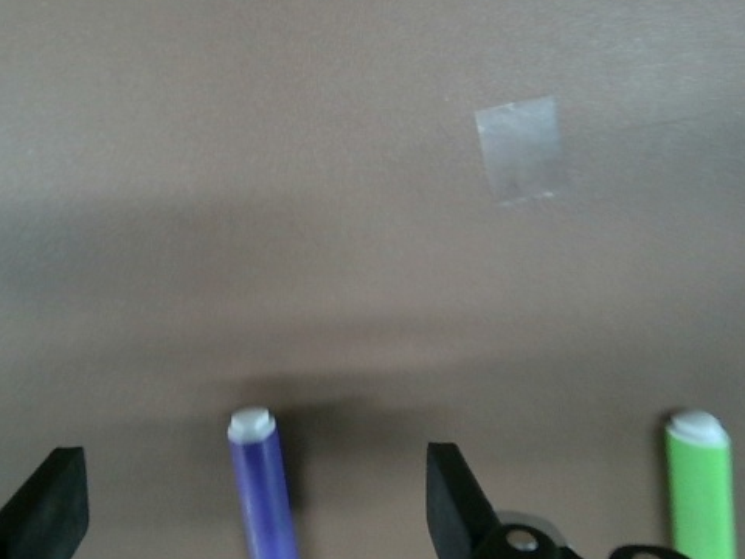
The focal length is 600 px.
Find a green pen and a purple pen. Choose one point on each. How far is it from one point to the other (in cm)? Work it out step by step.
Green pen: at (700, 469), depth: about 18.6 cm
Purple pen: at (252, 434), depth: about 19.1 cm
Offset in the image plane: about 14.1 cm
Depth offset = 19.1 - 18.6 = 0.5 cm
Straight-line distance = sqrt(offset in the image plane^2 + depth offset^2) = sqrt(14.1^2 + 0.5^2) = 14.1 cm
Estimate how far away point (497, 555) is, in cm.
10.1
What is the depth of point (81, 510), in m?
0.148
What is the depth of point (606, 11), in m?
0.177
